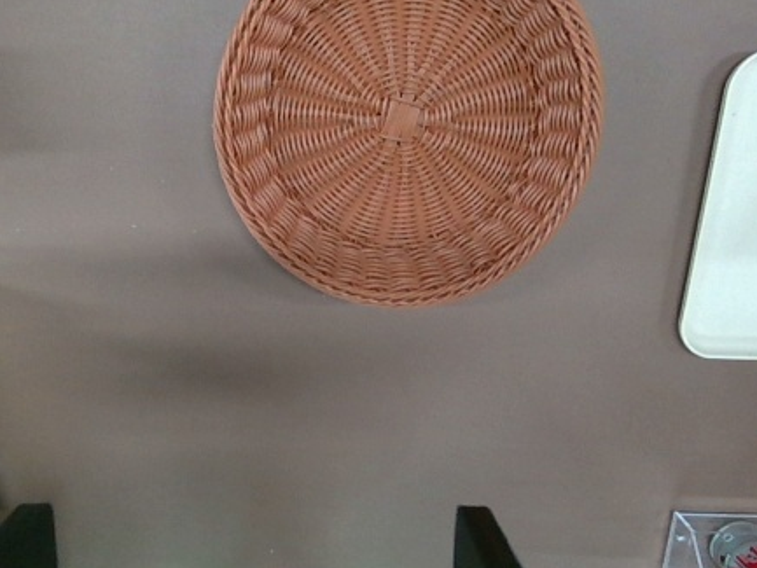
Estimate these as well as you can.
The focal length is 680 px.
Cam view up-or-down from the gripper's centerline for the basket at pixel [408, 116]	up
the basket along-axis offset from the gripper tips	418 mm
left/right shift for the basket	right: 94 mm
